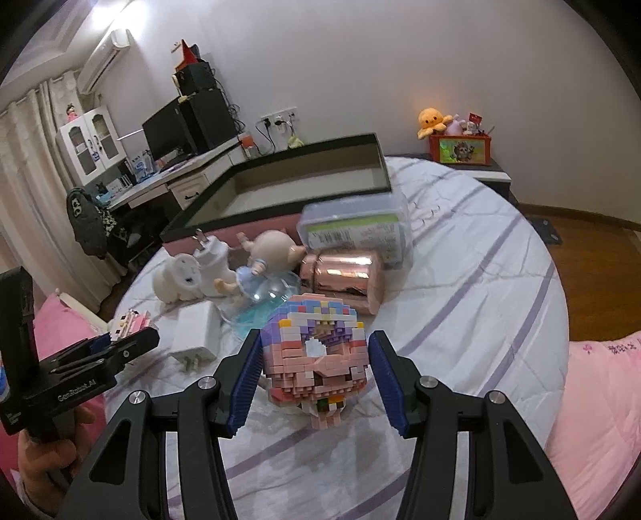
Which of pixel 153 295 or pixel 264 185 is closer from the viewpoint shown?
pixel 153 295

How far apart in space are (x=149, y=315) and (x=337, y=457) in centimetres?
19.4

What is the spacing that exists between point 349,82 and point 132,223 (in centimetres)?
182.9

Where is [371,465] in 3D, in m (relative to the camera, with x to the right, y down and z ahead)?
(0.029, 0.101, 0.099)

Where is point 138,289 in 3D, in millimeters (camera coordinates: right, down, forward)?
(-263, 23, 298)

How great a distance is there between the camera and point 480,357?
0.404 feet

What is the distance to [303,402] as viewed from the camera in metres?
0.10

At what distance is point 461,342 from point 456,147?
48.09 inches

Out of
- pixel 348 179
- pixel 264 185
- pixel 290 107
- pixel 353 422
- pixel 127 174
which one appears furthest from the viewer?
pixel 127 174

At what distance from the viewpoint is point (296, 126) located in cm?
131.7

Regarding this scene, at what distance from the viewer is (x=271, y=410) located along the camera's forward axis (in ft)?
0.45

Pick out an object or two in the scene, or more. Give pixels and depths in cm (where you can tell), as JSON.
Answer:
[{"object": "clear lidded container", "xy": [357, 228]}, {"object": "copper tin", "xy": [345, 276], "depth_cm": 16.2}]

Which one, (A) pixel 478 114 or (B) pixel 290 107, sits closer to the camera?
(A) pixel 478 114

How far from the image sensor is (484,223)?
0.688ft

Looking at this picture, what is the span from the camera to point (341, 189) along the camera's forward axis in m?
0.34

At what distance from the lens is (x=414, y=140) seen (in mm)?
1185

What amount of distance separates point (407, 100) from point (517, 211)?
1227mm

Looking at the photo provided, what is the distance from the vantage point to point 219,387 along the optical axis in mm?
72
